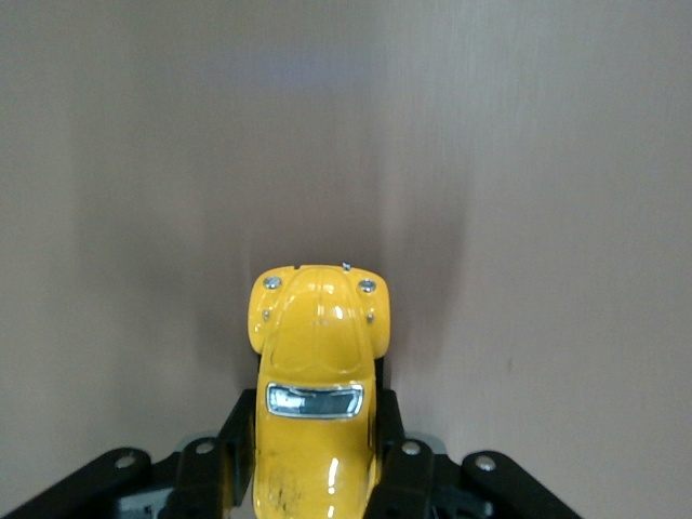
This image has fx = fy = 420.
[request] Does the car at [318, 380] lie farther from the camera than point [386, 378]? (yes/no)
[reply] no
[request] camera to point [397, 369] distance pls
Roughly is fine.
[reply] 6 inches
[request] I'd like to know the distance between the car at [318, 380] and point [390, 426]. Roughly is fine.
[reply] 1 inch
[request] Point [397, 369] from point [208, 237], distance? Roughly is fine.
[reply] 3 inches
